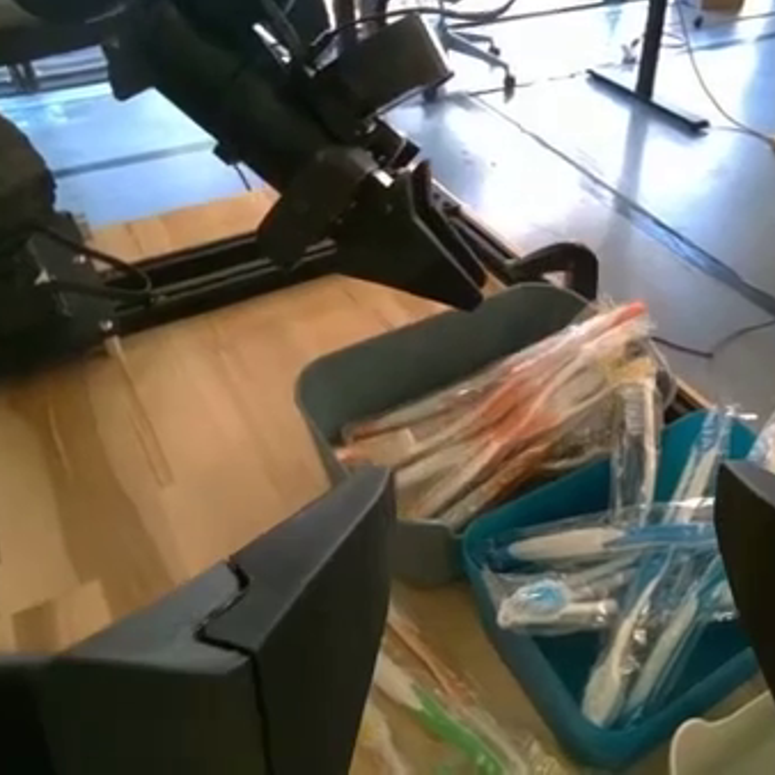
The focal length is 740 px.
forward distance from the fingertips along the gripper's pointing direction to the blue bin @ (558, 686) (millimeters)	148
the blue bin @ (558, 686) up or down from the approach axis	down
